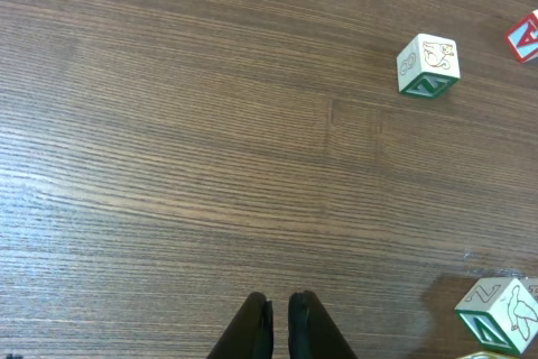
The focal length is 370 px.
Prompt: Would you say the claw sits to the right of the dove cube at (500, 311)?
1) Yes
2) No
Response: 2

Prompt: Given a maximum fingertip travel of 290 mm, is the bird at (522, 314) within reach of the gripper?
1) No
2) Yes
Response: 2

